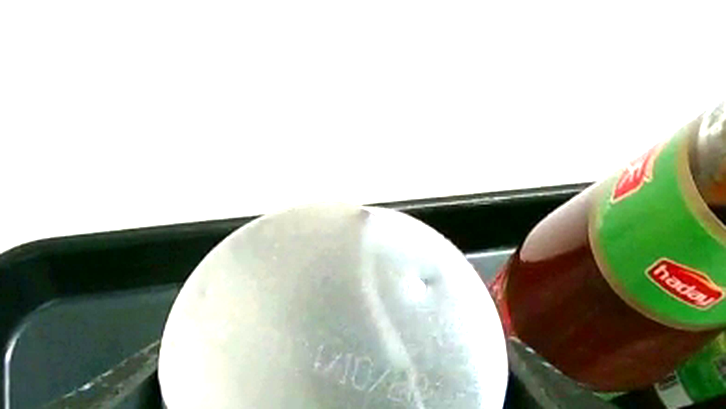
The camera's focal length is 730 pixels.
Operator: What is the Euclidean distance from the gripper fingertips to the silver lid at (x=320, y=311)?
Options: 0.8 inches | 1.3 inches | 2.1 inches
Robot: 1.3 inches
